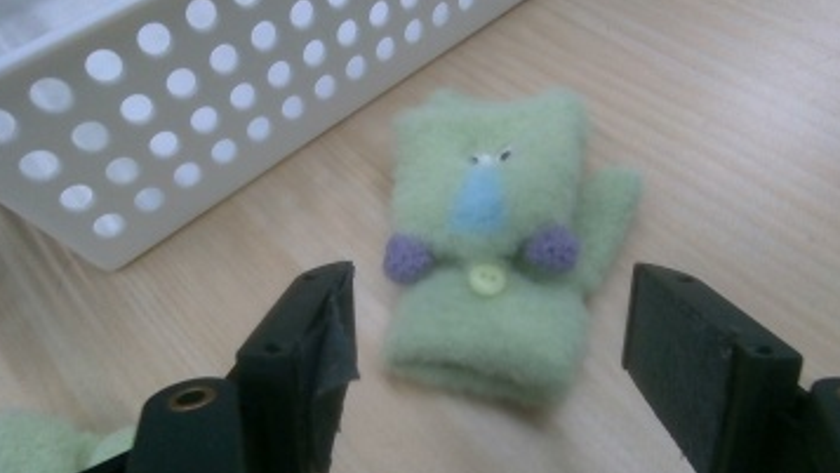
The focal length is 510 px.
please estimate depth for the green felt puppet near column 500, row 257 ~15.5cm
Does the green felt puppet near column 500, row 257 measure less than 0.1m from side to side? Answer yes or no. yes
